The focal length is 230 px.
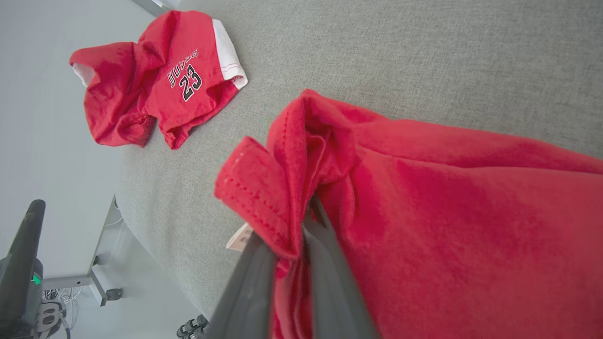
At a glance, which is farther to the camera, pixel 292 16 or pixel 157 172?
pixel 157 172

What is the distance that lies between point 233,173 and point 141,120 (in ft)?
1.109

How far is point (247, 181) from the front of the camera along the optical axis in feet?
0.224

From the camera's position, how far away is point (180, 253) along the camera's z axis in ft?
0.882

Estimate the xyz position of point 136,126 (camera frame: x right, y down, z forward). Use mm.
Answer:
(-233, -59, 323)

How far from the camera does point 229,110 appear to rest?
24.1 centimetres

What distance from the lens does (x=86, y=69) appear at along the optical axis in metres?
0.290

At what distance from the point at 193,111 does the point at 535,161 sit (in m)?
0.286

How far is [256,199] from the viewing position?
68 millimetres

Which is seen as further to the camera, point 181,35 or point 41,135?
point 41,135

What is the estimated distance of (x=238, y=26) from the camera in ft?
0.900

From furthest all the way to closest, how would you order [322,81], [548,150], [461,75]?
[322,81]
[461,75]
[548,150]

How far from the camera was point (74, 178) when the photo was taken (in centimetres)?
88.1

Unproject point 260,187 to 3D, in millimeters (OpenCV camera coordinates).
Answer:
(-12, 6, 70)

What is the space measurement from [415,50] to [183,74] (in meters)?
0.259

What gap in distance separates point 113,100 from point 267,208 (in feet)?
1.228

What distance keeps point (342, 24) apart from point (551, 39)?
0.445 feet

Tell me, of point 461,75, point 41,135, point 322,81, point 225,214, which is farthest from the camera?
point 41,135

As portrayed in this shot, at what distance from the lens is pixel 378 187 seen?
12.2 cm

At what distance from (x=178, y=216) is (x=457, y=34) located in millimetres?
314

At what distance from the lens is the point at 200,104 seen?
26.0cm

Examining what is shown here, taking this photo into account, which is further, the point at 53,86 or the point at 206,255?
the point at 53,86

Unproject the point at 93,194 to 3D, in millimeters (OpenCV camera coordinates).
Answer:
(-870, 106, 945)
